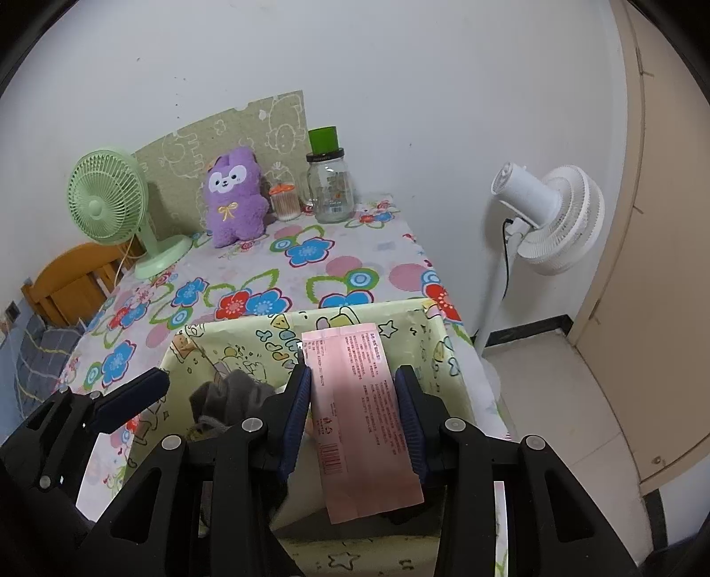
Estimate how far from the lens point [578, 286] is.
879 mm.
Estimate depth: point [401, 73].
434 mm.
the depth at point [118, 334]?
353 mm.
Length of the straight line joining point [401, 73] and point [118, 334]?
773 mm.
